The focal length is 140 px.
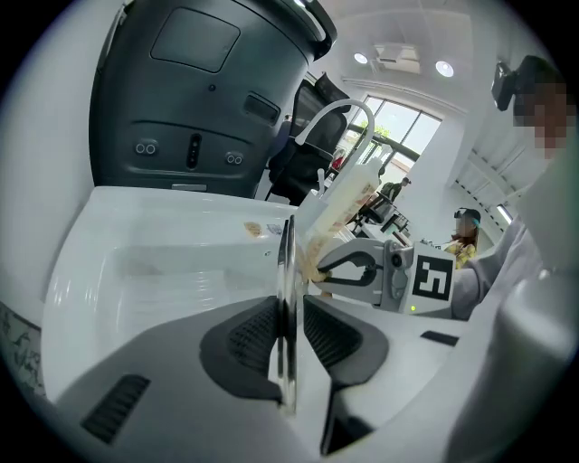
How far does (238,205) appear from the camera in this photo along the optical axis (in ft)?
0.942

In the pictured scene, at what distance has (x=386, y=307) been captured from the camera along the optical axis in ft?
0.494

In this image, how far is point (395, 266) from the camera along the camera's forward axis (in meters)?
0.153

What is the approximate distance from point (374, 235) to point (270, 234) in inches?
28.69

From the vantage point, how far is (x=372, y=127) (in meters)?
0.218

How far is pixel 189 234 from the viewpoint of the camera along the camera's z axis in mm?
195

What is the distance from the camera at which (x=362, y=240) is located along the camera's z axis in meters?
0.191

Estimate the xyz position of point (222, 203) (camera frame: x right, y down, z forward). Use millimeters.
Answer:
(-139, -55, 264)

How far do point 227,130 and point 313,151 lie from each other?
0.307m

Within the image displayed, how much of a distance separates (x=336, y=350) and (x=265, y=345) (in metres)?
0.049

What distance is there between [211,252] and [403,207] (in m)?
4.860

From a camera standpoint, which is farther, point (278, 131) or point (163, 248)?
point (278, 131)

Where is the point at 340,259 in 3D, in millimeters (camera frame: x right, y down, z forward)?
(75, 42, 189)

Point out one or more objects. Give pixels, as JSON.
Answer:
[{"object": "dark appliance", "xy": [199, 90]}]

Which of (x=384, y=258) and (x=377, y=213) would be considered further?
(x=377, y=213)

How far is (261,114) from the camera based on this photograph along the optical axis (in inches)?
12.16

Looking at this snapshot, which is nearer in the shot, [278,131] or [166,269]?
[166,269]

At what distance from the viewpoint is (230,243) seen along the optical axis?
9.11 inches
